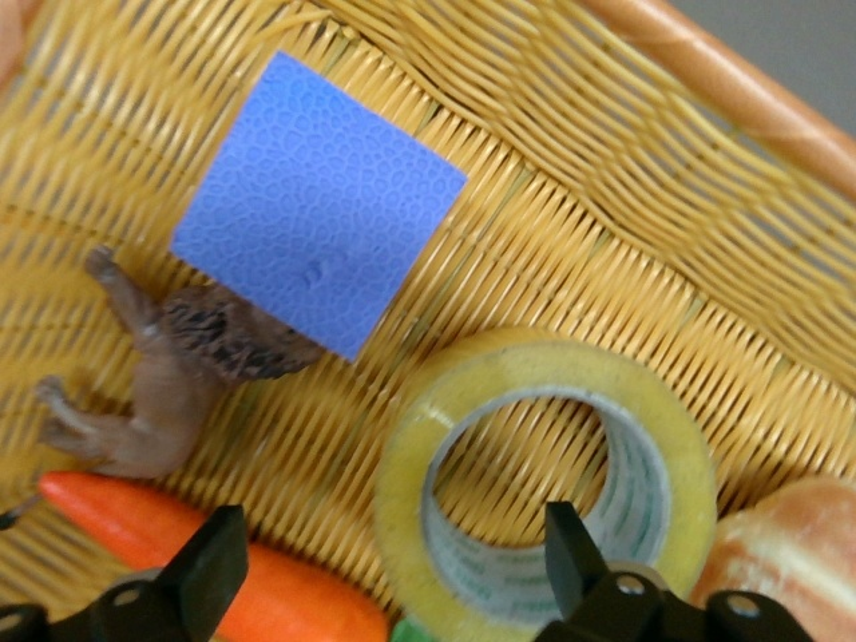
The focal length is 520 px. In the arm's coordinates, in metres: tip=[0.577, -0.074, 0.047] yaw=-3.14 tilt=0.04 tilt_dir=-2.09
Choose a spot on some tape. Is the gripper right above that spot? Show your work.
Tape: at (401, 496)
Where the gripper would land: (396, 511)
Error right in the picture ≈ 0.002 m
Error up in the picture ≈ 0.005 m
Picture right, in the arm's axes = (cos(yaw), sin(yaw)) = (cos(-3.14), sin(-3.14)) = (-1.000, -0.002)
Picture up, in the arm's axes = (-sin(yaw), cos(yaw)) = (0.002, -1.000)
Move = error right * picture right + error up * picture up = 0.002 * (-1.000, -0.002) + 0.005 * (0.002, -1.000) = (-0.002, -0.005) m
Goal = tip + move = (0.577, -0.074) + (-0.002, -0.005) = (0.575, -0.079) m
Distance to move = sqrt((-0.002)^2 + (-0.005)^2) = 0.005 m
Lined up (within 0.02 m)? 0.005 < 0.02, so yes
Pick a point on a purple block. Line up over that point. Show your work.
Purple block: at (316, 201)
Where the gripper would land: (396, 511)
Error right in the picture ≈ -0.018 m
Error up in the picture ≈ 0.094 m
Picture right, in the arm's axes = (cos(yaw), sin(yaw)) = (cos(-3.14), sin(-3.14)) = (-1.000, -0.002)
Picture up, in the arm's axes = (-sin(yaw), cos(yaw)) = (0.002, -1.000)
Move = error right * picture right + error up * picture up = -0.018 * (-1.000, -0.002) + 0.094 * (0.002, -1.000) = (0.018, -0.094) m
Goal = tip + move = (0.577, -0.074) + (0.018, -0.094) = (0.595, -0.168) m
Distance to move = sqrt(0.018^2 + (-0.094)^2) = 0.096 m
Lined up before the move (within 0.02 m)? 0.096 >= 0.02, so no
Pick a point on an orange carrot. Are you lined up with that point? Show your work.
Orange carrot: at (297, 601)
Where the gripper would land: (396, 511)
Error right in the picture ≈ -0.038 m
Error up in the picture ≈ -0.043 m
Picture right, in the arm's axes = (cos(yaw), sin(yaw)) = (cos(-3.14), sin(-3.14)) = (-1.000, -0.002)
Picture up, in the arm's axes = (-sin(yaw), cos(yaw)) = (0.002, -1.000)
Move = error right * picture right + error up * picture up = -0.038 * (-1.000, -0.002) + (-0.043) * (0.002, -1.000) = (0.038, 0.043) m
Goal = tip + move = (0.577, -0.074) + (0.038, 0.043) = (0.615, -0.031) m
Distance to move = sqrt(0.038^2 + 0.043^2) = 0.057 m
Lined up (within 0.02 m)? 0.057 >= 0.02, so no
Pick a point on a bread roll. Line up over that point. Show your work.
Bread roll: at (788, 549)
Where the gripper would land: (396, 511)
Error right in the picture ≈ 0.137 m
Error up in the picture ≈ -0.023 m
Picture right, in the arm's axes = (cos(yaw), sin(yaw)) = (cos(-3.14), sin(-3.14)) = (-1.000, -0.002)
Picture up, in the arm's axes = (-sin(yaw), cos(yaw)) = (0.002, -1.000)
Move = error right * picture right + error up * picture up = 0.137 * (-1.000, -0.002) + (-0.023) * (0.002, -1.000) = (-0.137, 0.023) m
Goal = tip + move = (0.577, -0.074) + (-0.137, 0.023) = (0.440, -0.051) m
Distance to move = sqrt((-0.137)^2 + 0.023^2) = 0.139 m
Lined up before the move (within 0.02 m)? 0.139 >= 0.02, so no
